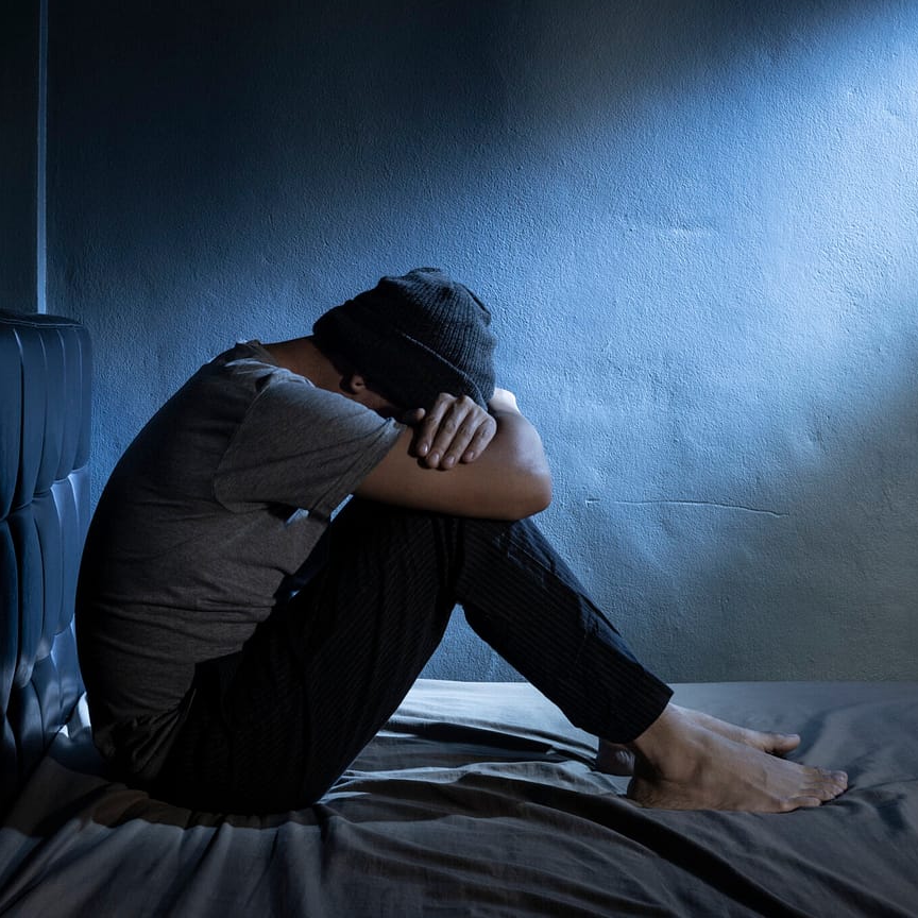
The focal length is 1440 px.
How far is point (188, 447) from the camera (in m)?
1.62
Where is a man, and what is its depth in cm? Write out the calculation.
Position in the image: (361, 583)
Opposite edges: (103, 495), (840, 774)
Size in pixels = sqrt((840 - 103)^2 + (774 - 495)^2) = 788 px
Physical size: about 89.7 cm
Depth = focal length * physical size / size in pixels = 1440 * 89.7 / 788 = 163.9 cm
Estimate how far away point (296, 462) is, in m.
1.59
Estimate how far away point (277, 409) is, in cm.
159.1
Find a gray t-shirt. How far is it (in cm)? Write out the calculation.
Position in the image: (208, 537)
Opposite edges: (95, 740), (301, 378)
Size in pixels = sqrt((301 - 95)^2 + (740 - 378)^2) = 417 px
Physical size: about 46.8 cm
Depth = focal length * physical size / size in pixels = 1440 * 46.8 / 417 = 161.6 cm
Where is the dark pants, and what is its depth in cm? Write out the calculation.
Position in the image: (381, 653)
Opposite edges: (150, 787), (583, 592)
Size in pixels = sqrt((583 - 150)^2 + (787 - 592)^2) = 475 px
Physical size: about 53.8 cm
Depth = focal length * physical size / size in pixels = 1440 * 53.8 / 475 = 163.1 cm
